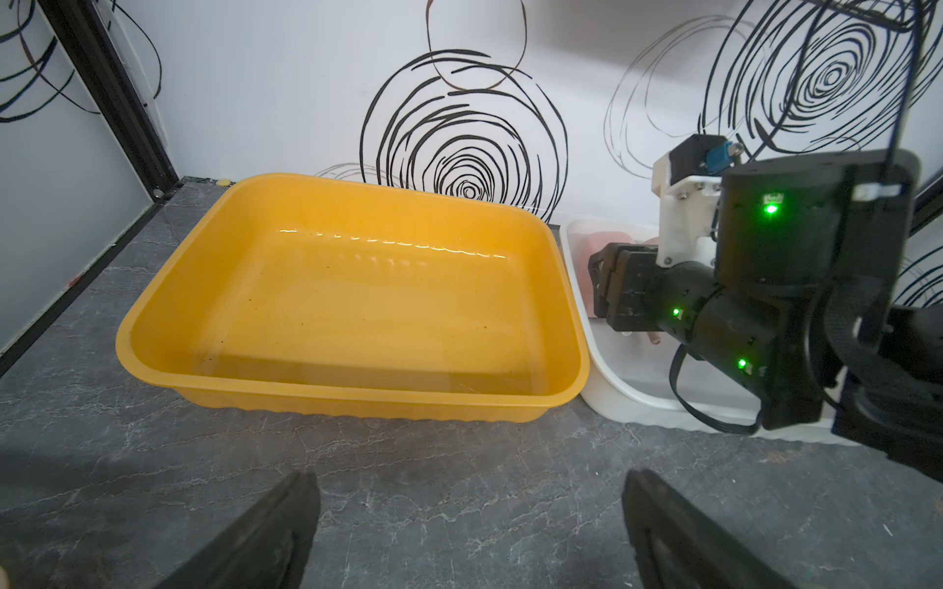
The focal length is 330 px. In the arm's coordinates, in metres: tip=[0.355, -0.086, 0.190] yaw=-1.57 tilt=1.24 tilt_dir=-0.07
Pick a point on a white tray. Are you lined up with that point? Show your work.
White tray: pixel (626, 391)
Going straight down, the gripper lands at: (416, 569)
Error right in the image: about 0.152 m
Error up in the image: about 0.101 m
Image right, in the arm's axes = (cos(yaw), sin(yaw)) = (cos(-1.57), sin(-1.57)) = (0.001, -1.000)
Image up, in the arm's axes = (-sin(yaw), cos(yaw)) = (1.000, 0.001)
Move = error right * image right + error up * image up = 0.152 * (0.001, -1.000) + 0.101 * (1.000, 0.001) = (0.101, -0.152) m
Goal = tip + move = (0.355, -0.086) + (0.101, -0.152) = (0.456, -0.238) m
Distance to move = sqrt(0.101^2 + (-0.152)^2) = 0.182 m
Lined up (within 0.02 m)? 0.182 >= 0.02, so no
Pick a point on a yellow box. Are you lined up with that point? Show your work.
Yellow box: pixel (335, 297)
Going straight down, the gripper lands at: (416, 569)
Error right in the image: about -0.111 m
Error up in the image: about 0.217 m
Image right, in the arm's axes = (cos(yaw), sin(yaw)) = (cos(-1.57), sin(-1.57)) = (0.001, -1.000)
Image up, in the arm's axes = (-sin(yaw), cos(yaw)) = (1.000, 0.001)
Move = error right * image right + error up * image up = -0.111 * (0.001, -1.000) + 0.217 * (1.000, 0.001) = (0.217, 0.111) m
Goal = tip + move = (0.355, -0.086) + (0.217, 0.111) = (0.572, 0.025) m
Distance to move = sqrt(0.217^2 + 0.111^2) = 0.244 m
Lined up (within 0.02 m)? 0.244 >= 0.02, so no
